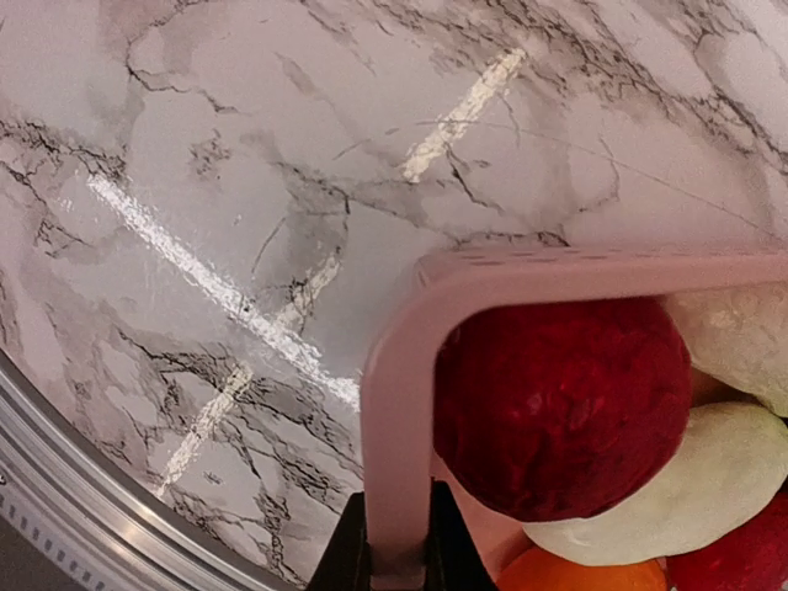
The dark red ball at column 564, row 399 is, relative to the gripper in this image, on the right.
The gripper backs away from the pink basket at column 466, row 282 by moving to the left.
